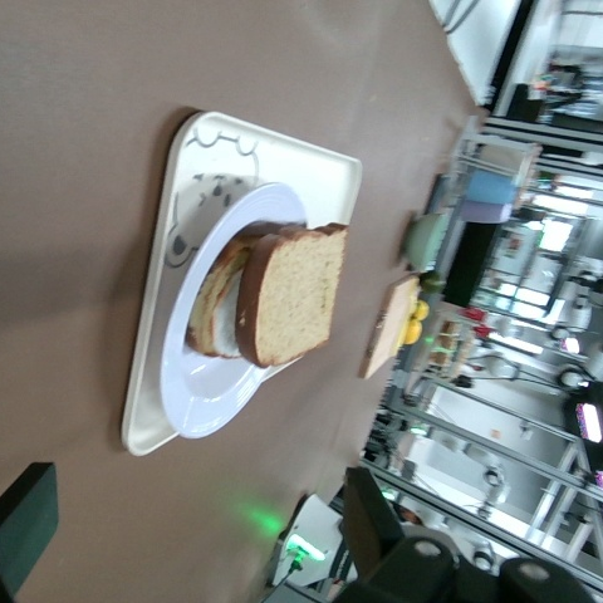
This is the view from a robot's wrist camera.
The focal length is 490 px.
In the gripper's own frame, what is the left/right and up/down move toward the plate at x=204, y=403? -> 1.5 cm left and 4.4 cm down.
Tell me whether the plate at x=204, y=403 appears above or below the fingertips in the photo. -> Above.
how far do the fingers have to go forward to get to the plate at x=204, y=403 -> Around 25.4 cm.
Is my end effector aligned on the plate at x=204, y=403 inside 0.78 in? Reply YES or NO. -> NO.
